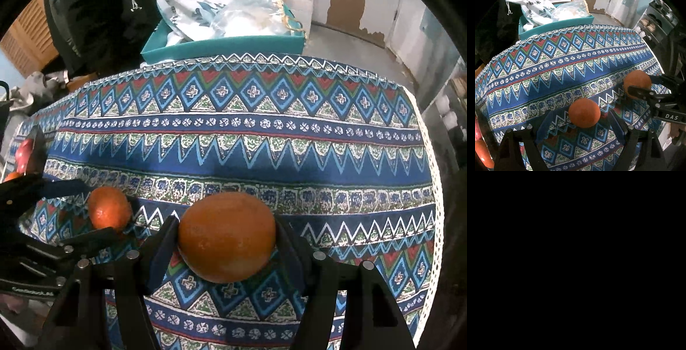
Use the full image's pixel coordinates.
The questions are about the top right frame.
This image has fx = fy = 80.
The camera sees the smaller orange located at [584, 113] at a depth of 10.3 cm.
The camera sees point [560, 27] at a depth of 25.6 cm.
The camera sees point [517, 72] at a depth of 13.2 cm.
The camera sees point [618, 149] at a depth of 11.6 cm.
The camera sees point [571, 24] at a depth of 26.9 cm.
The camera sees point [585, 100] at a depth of 11.4 cm.
